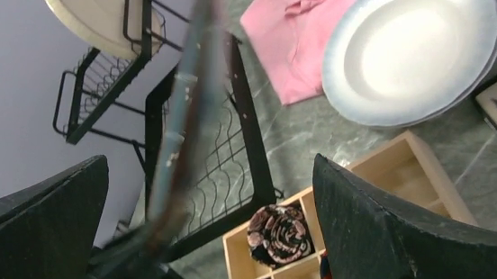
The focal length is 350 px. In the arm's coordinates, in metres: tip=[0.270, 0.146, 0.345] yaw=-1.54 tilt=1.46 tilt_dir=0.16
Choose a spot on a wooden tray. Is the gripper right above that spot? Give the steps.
Wooden tray: pixel (403, 166)
Spot straight below the gripper: (481, 252)
Error right in the picture ≈ -0.048 m
Error up in the picture ≈ 0.104 m
Picture right, in the arm's axes = (cos(yaw), sin(yaw)) = (cos(-1.54), sin(-1.54)) = (0.031, -1.000)
Picture up, in the arm's axes = (-sin(yaw), cos(yaw)) = (1.000, 0.031)
Move = error right * picture right + error up * picture up = -0.048 * (0.031, -1.000) + 0.104 * (1.000, 0.031) = (0.103, 0.051) m
New position = tip + move = (0.270, 0.146) + (0.103, 0.051) = (0.373, 0.197) m
Distance to move = sqrt(0.103^2 + 0.051^2) = 0.115 m
Lined up (within 0.02 m)? 0.115 >= 0.02, so no
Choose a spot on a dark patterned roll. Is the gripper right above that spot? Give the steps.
Dark patterned roll: pixel (279, 238)
Spot straight below the gripper: (481, 252)
Error right in the picture ≈ -0.211 m
Error up in the picture ≈ 0.039 m
Picture right, in the arm's axes = (cos(yaw), sin(yaw)) = (cos(-1.54), sin(-1.54)) = (0.031, -1.000)
Picture up, in the arm's axes = (-sin(yaw), cos(yaw)) = (1.000, 0.031)
Move = error right * picture right + error up * picture up = -0.211 * (0.031, -1.000) + 0.039 * (1.000, 0.031) = (0.032, 0.212) m
New position = tip + move = (0.270, 0.146) + (0.032, 0.212) = (0.302, 0.358) m
Distance to move = sqrt(0.032^2 + 0.212^2) = 0.214 m
Lined up (within 0.02 m)? 0.214 >= 0.02, so no
